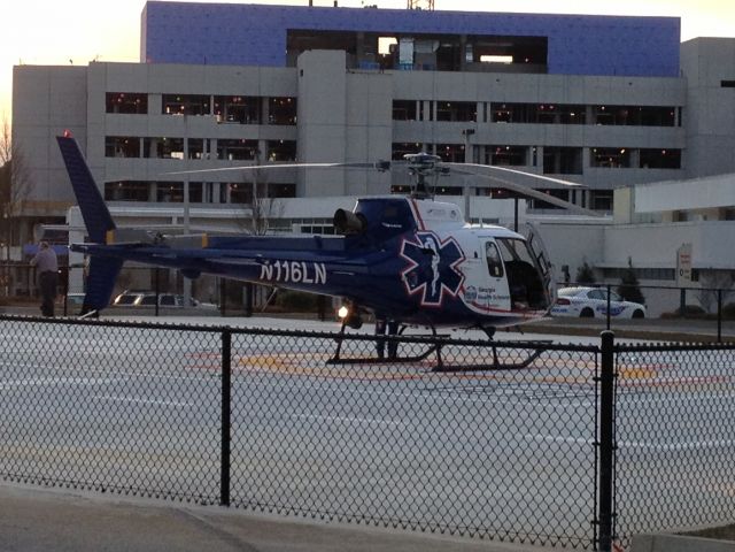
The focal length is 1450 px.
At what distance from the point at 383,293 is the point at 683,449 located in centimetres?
1193

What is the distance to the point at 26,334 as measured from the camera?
83.7 feet

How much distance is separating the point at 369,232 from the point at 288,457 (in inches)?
476

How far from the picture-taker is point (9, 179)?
72938 millimetres

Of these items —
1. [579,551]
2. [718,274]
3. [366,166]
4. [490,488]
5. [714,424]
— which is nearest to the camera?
[579,551]

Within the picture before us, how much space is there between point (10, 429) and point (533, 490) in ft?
19.0

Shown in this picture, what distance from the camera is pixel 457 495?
11414 mm

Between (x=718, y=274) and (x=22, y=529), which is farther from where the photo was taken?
(x=718, y=274)

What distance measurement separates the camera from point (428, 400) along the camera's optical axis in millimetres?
17797

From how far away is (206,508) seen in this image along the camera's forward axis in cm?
1064

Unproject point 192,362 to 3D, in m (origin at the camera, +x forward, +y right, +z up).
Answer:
(21.81, -2.63, -1.30)

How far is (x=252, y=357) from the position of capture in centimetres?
1880

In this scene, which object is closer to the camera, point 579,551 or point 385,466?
point 579,551

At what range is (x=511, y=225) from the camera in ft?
215

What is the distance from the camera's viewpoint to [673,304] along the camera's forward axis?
57719 mm

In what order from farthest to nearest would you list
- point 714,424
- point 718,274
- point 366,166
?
point 718,274 → point 366,166 → point 714,424

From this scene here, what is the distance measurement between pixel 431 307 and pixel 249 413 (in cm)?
913

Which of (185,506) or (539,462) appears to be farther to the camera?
(539,462)

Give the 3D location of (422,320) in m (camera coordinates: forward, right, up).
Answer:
(25.23, 0.95, -0.77)

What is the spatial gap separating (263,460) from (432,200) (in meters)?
13.3

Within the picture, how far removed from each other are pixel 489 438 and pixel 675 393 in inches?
86.4

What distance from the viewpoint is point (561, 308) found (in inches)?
2010

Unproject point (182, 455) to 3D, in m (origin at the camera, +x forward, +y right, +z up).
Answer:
(13.09, -1.67, -1.62)
